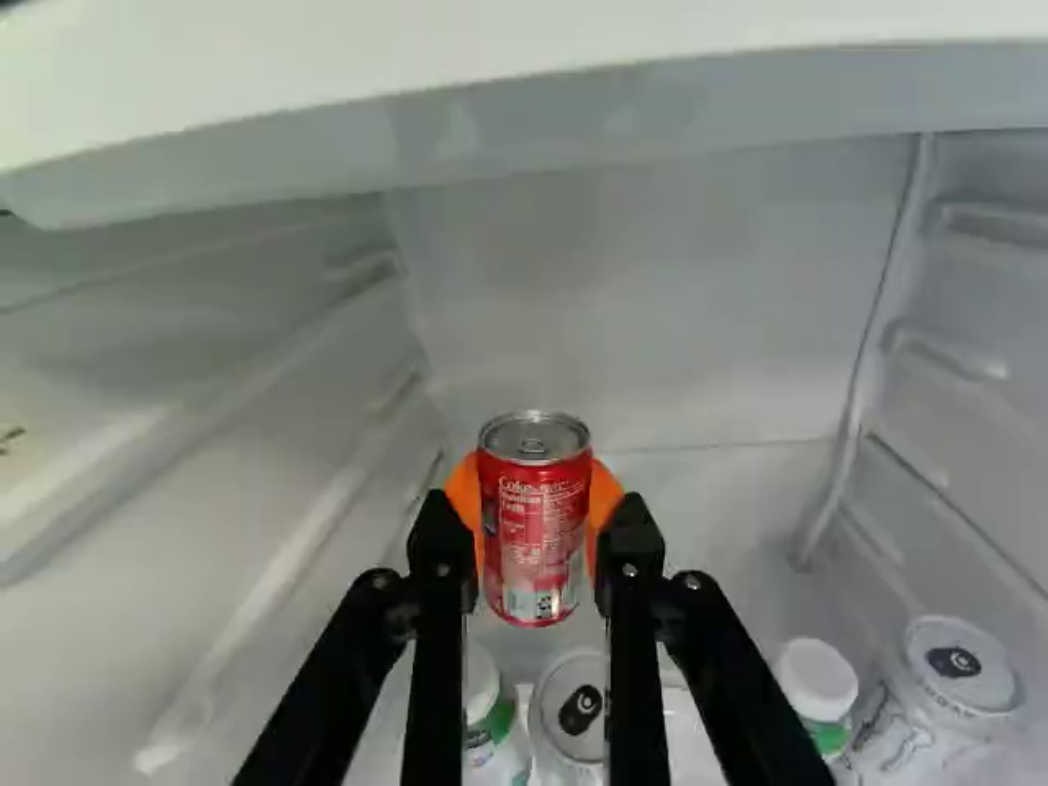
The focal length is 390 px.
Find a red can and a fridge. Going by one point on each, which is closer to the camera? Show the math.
Red can: pixel (533, 454), depth ≈ 17.5 cm
Fridge: pixel (762, 261), depth ≈ 29.0 cm
Comparison: 17.5 < 29.0
Closer: red can
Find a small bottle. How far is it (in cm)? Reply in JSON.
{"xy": [816, 678], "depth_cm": 21.4}
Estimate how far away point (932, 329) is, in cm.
26.8
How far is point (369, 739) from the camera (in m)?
0.28
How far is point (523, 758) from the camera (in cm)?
24.3
